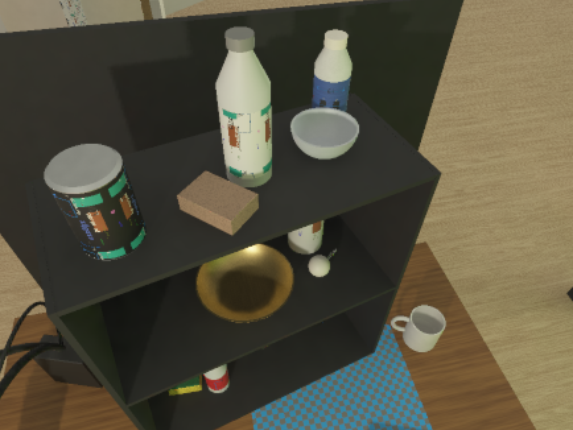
| depth reading for the bottle @ (x=244, y=111) | 48.9 centimetres |
| the can @ (x=97, y=199) depth value | 41.8 centimetres |
| the bowl @ (x=246, y=284) depth estimate | 77.9 centimetres |
| depth reading for pixel (x=272, y=166) | 60.0 centimetres |
